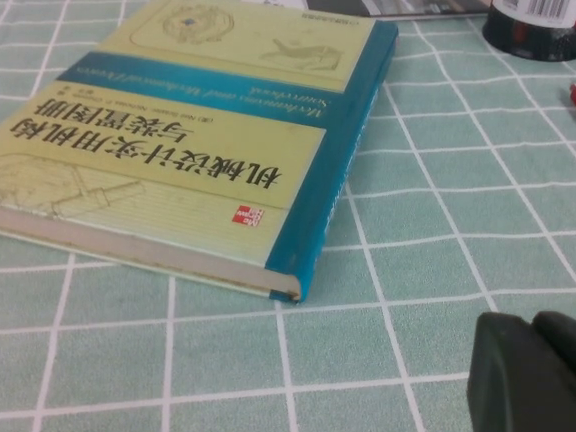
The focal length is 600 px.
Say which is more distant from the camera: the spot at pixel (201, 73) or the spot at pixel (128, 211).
The spot at pixel (201, 73) is more distant.
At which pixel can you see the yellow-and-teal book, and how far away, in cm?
(176, 133), 34 cm
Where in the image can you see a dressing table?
No dressing table in view, so I can't say.
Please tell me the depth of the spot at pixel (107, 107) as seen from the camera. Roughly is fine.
Maybe 36 cm.
